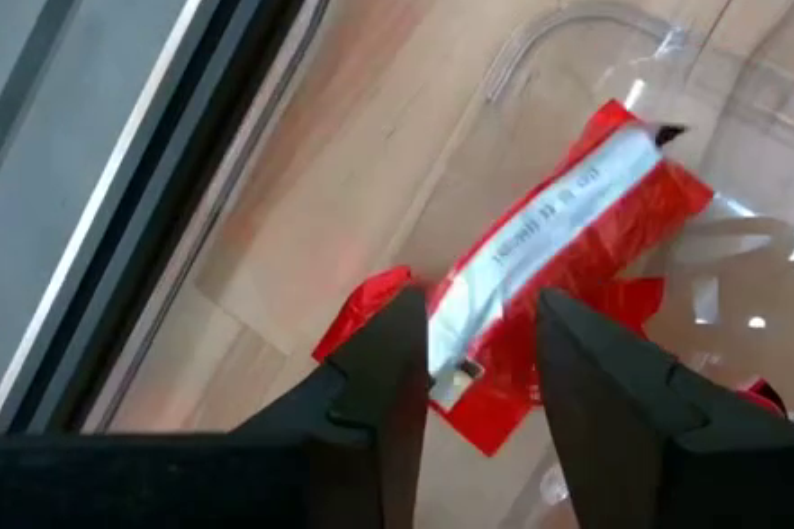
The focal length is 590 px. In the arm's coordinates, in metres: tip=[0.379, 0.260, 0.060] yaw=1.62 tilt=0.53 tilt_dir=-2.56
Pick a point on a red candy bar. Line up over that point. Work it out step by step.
Red candy bar: at (569, 267)
Spot straight below the gripper: (493, 308)
Gap right in the image ~ 0.014 m
Gap up in the image ~ 0.008 m
Image right, in the arm's axes = (cos(yaw), sin(yaw)) = (cos(1.62), sin(1.62)) = (-0.049, 0.999)
Image up, in the arm's axes = (-sin(yaw), cos(yaw)) = (-0.999, -0.049)
Move = gap right * image right + gap up * image up = 0.014 * (-0.049, 0.999) + 0.008 * (-0.999, -0.049) = (-0.009, 0.014) m
Target = tip + move = (0.379, 0.260) + (-0.009, 0.014) = (0.370, 0.274) m
Distance to move = sqrt((-0.009)**2 + 0.014**2) = 0.017 m
Lined up before the move (within 0.02 m)? 0.017 < 0.02, so yes
